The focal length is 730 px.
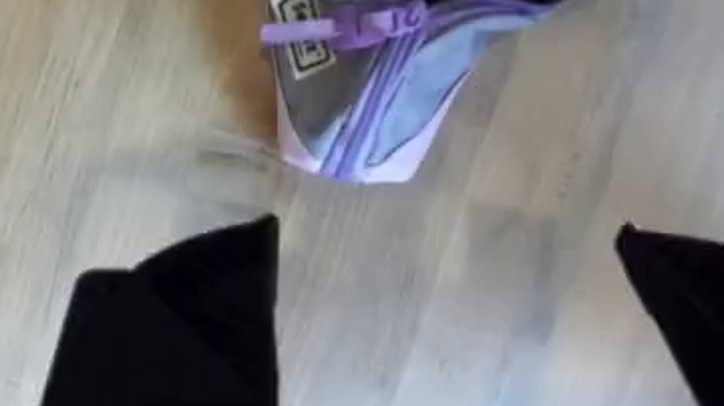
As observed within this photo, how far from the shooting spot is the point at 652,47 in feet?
1.299

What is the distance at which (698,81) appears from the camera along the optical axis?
0.398 metres

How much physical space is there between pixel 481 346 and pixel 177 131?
0.638 ft

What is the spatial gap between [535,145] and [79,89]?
241mm

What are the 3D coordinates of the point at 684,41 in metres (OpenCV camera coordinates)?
(0.165, -0.083, 0.397)

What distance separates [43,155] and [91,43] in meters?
0.065

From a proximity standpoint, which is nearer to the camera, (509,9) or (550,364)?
(509,9)

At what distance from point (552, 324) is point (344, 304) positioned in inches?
4.24

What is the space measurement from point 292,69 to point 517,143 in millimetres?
129

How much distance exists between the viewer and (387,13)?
0.984 feet

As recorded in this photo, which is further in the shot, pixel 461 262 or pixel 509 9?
pixel 461 262

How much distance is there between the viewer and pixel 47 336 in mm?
372

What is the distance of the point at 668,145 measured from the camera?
1.303 feet

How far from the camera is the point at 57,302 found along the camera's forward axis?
37.2 cm

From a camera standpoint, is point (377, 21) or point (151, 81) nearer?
point (377, 21)

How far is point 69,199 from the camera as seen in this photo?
14.66 inches

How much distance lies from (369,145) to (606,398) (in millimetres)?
187

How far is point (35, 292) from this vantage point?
1.217 ft

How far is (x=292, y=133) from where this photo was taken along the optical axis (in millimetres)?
348

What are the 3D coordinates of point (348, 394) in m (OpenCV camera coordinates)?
(-0.007, 0.100, 0.385)

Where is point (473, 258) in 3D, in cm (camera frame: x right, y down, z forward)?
(5.7, 2.9, 39.0)
